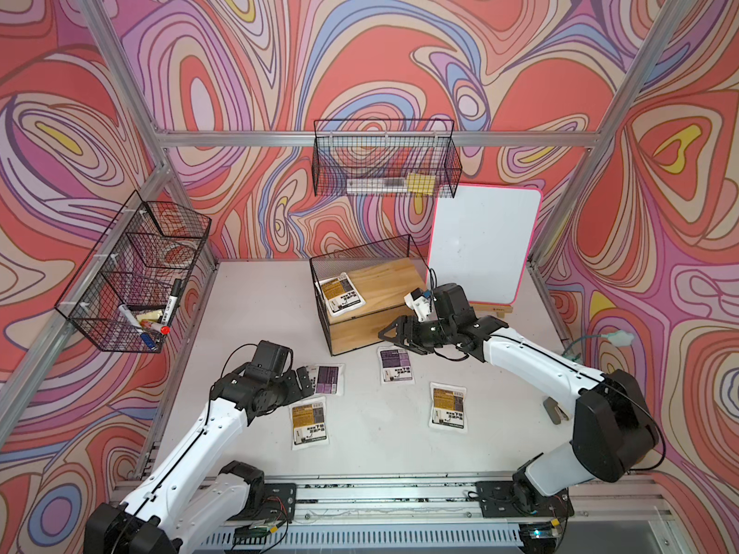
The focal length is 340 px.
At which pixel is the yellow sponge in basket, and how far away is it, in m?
(428, 183), 0.926 m
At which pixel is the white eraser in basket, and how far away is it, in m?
(386, 184), 0.841 m
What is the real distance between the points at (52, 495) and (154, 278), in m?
0.518
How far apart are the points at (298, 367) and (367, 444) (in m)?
0.265
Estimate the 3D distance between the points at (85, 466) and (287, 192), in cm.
83.6
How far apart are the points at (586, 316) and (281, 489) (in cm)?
95.0
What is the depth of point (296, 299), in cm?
95.0
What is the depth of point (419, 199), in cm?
109.5
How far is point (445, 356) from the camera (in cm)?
71.9
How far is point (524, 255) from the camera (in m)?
0.970
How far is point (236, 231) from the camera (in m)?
1.170
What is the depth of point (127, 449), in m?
0.812
